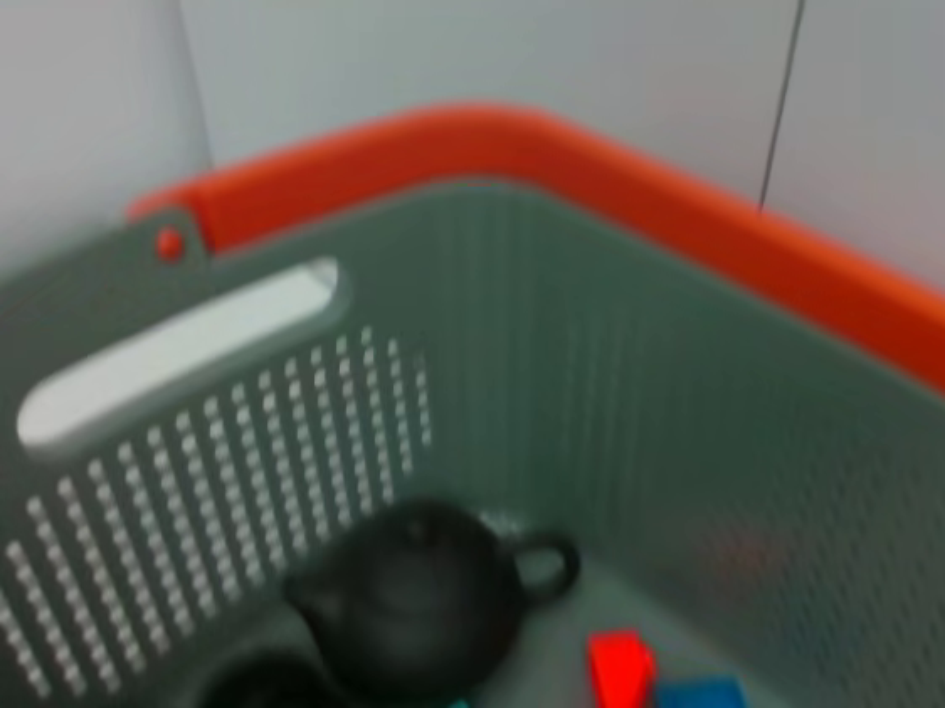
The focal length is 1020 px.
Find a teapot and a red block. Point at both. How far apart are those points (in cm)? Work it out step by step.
Teapot: pixel (412, 607), depth ≈ 36.7 cm
Red block: pixel (619, 665), depth ≈ 38.6 cm
Offset in the image plane ≈ 8.0 cm
Depth offset = 38.6 − 36.7 = 1.9 cm
Straight-line distance = √(offset in the image plane² + depth offset²) = √(8.0² + 1.9²) = 8.2 cm
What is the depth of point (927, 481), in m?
0.297
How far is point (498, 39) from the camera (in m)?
0.414
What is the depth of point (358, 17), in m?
0.476
